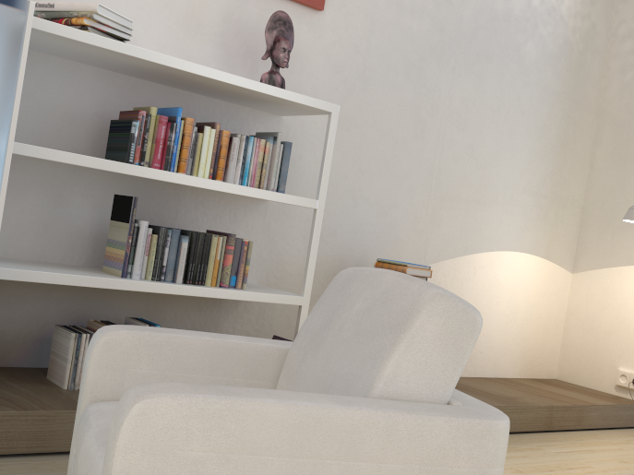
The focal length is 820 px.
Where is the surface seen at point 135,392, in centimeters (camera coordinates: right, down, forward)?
(-36, 31, 161)

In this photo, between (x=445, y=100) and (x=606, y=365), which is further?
(x=606, y=365)

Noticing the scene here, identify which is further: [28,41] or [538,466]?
[538,466]

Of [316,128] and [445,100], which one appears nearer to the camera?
[316,128]

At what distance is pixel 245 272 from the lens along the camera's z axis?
3.74 m

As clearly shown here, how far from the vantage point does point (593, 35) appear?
19.5 feet

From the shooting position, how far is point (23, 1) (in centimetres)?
271

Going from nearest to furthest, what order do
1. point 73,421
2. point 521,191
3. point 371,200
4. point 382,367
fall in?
point 382,367, point 73,421, point 371,200, point 521,191

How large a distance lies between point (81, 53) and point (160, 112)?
417mm

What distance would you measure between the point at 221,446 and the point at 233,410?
74 millimetres

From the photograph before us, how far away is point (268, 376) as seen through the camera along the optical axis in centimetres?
246

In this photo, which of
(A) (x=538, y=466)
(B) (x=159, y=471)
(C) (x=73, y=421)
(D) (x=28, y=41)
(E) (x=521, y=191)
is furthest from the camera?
(E) (x=521, y=191)

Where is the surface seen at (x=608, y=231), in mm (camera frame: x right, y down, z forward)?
(2064, -46, 5878)

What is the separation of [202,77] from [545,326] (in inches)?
138

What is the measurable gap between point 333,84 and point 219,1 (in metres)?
0.82

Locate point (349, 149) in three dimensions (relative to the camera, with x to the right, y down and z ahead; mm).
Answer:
(179, -490, 4579)

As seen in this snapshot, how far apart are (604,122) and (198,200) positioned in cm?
339

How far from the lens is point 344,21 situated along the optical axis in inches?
176

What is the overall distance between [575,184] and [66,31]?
13.4 ft

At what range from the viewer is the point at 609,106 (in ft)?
19.6

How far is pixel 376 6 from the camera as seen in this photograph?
460 cm

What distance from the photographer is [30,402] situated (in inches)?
116

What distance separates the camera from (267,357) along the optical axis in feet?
8.06
